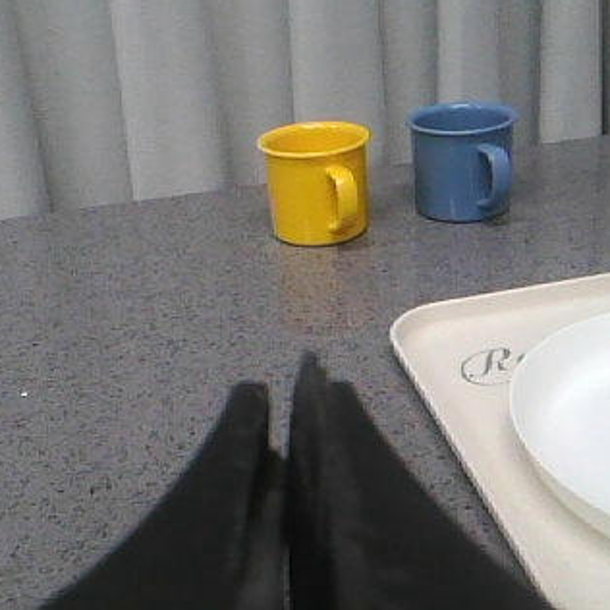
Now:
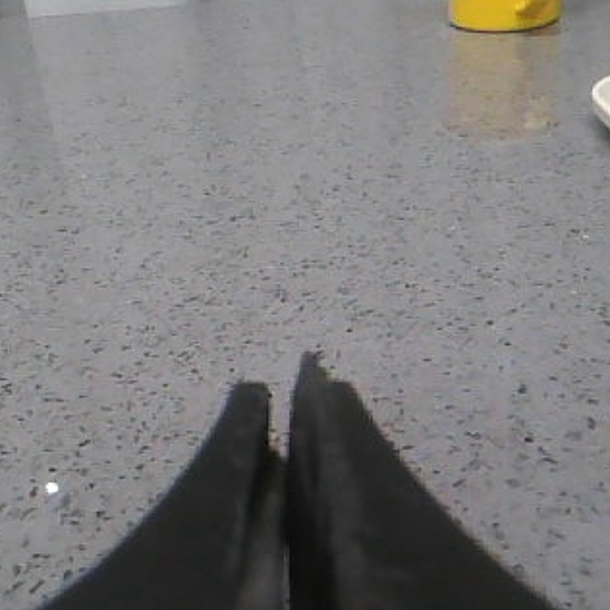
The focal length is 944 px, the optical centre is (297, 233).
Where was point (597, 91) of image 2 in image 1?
[394, 331]
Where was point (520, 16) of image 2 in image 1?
[333, 234]
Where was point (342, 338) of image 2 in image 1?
out of view
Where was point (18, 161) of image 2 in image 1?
out of view
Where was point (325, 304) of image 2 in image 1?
hidden
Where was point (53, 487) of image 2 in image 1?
out of view
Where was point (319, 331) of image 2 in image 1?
out of view
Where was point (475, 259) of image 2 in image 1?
hidden
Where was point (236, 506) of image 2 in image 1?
on the gripper
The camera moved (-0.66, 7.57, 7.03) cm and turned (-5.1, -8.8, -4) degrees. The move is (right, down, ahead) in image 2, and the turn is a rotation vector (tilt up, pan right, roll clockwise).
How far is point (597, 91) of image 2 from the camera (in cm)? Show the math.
Same point in image 1: (394, 331)
Lens distortion: small
Corrected for the turn = (394, 331) rotated by (5.1, 8.8, 4) degrees = (539, 260)
Disparity in y = 260 - 91 = 169 px
Pixels from centre = 260 - 233 = 27 px
Depth = (focal length × move down - pixels from centre × move ahead) / disparity = (944 × 7.57 - 27 × 7.03) / 169 = (7146.08 - 189.81) / 169 = 6956.27 / 169 = 41.2 cm
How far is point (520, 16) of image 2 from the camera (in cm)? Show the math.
Same point in image 1: (333, 234)
Lens distortion: small
Corrected for the turn = (333, 234) rotated by (5.1, 8.8, 4) degrees = (483, 157)
Disparity in y = 157 - 16 = 141 px
Pixels from centre = 157 - 233 = -76 px
Depth = (focal length × move down - pixels from centre × move ahead) / disparity = (944 × 7.57 - (-76) × 7.03) / 141 = (7146.08 - (-534.28)) / 141 = 7680.36 / 141 = 54.5 cm
